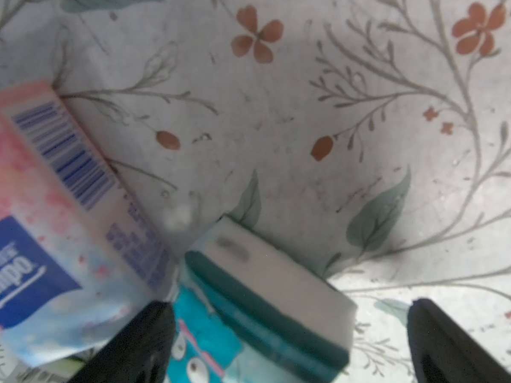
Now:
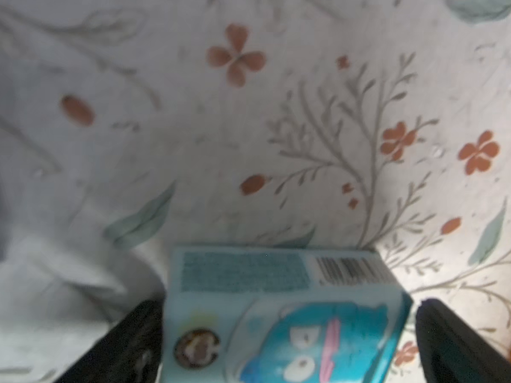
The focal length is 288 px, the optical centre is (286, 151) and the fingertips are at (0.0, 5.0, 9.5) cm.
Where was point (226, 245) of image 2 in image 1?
[321, 212]
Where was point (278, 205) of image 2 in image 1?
[357, 159]
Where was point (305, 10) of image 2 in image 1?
out of view
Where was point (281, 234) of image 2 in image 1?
[373, 187]
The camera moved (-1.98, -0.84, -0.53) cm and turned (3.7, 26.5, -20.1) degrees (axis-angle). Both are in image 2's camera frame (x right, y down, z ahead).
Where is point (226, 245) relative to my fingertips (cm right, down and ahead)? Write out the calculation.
In image 1: (321, 212)
Lens distortion: small
Without the rotation = (321, 212) rotated by (-3.7, -26.5, 20.1) degrees = (156, 221)
Disparity in x = 156 − 226 = -70 px
Pixels from centre = 156 − 286 = -130 px
Depth = (focal length × move right − pixels from centre × move ahead) ÷ disparity = (288 × (-1.98) − (-130) × (-0.53)) ÷ (-70) = (-570.24 − 68.9) ÷ (-70) = -639.14 ÷ (-70) = 9.1 cm
Right of the camera ≈ -1.9 cm
Down from the camera ≈ 2.8 cm
Offset = (right, down, depth) − fingertips = (-1.9, 2.8, 9.1) − (0.0, 5.0, 9.5) = (-1.9, -2.2, -0.4) cm
Is that point where the fingertips would close? no
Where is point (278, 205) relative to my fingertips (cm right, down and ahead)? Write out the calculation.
In image 1: (357, 159)
Lens distortion: small
Without the rotation = (357, 159) rotated by (-3.7, -26.5, 20.1) degrees = (214, 178)
Disparity in x = 214 − 278 = -64 px
Pixels from centre = 214 − 286 = -72 px
Depth = (focal length × move right − pixels from centre × move ahead) ÷ disparity = (288 × (-1.98) − (-72) × (-0.53)) ÷ (-64) = (-570.24 − 38.16) ÷ (-64) = -608.4 ÷ (-64) = 9.5 cm
Right of the camera = (x − centre x) × depth ÷ focal length = (278 − 286) × 9.5 ÷ 288 = -0.3 cm
Down from the camera = (y − centre y) × depth ÷ focal length = (205 − 151) × 9.5 ÷ 288 = 1.8 cm
Offset = (right, down, depth) − fingertips = (-0.3, 1.8, 9.5) − (0.0, 5.0, 9.5) = (-0.3, -3.2, 0.0) cm
Is that point where the fingertips would close? no
